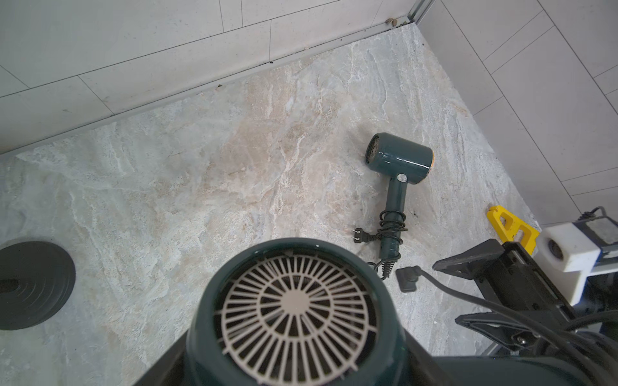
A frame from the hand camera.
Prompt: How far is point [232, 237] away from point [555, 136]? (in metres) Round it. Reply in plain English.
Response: Measured point to point, point [232, 237] and point [555, 136] are 0.73 m apart.

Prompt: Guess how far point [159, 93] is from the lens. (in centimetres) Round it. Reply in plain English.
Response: Point [159, 93] sits 40 cm from the camera.

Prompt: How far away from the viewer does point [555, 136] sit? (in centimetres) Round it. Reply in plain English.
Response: The range from the camera to point [555, 136] is 49 cm.

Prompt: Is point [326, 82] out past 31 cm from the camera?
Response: yes

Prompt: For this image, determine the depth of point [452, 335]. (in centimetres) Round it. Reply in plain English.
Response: Relative to the camera, point [452, 335] sits at a depth of 44 cm.

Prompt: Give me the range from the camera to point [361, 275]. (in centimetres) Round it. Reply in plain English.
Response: Relative to the camera, point [361, 275] sits at a depth of 8 cm.

